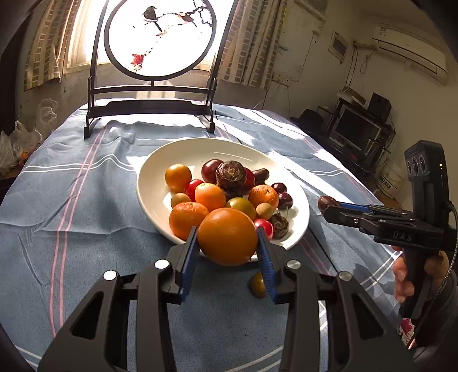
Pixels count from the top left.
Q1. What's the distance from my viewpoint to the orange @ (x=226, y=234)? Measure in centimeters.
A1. 9.7 cm.

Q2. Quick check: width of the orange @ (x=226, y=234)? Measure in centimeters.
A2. 3.7 cm.

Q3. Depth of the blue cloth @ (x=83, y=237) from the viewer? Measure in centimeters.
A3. 15.0 cm.

